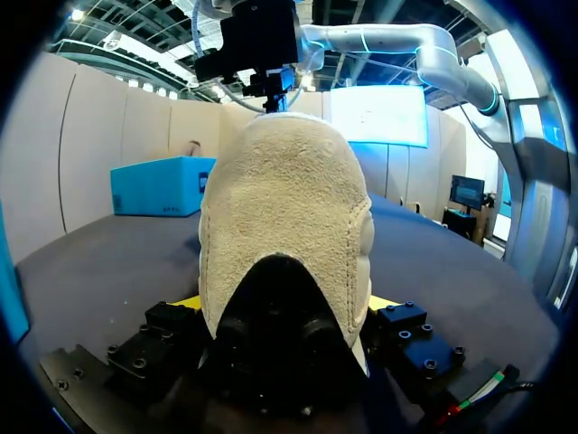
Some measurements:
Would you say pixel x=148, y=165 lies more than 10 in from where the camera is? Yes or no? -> Yes.
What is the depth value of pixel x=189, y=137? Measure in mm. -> Roughly 2183 mm.
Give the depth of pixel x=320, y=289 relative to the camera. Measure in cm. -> Roughly 6.8 cm.
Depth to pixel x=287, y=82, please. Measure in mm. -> Roughly 175 mm.
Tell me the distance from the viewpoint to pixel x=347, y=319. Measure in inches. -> Roughly 2.7 in.
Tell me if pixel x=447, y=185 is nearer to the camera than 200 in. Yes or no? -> Yes.
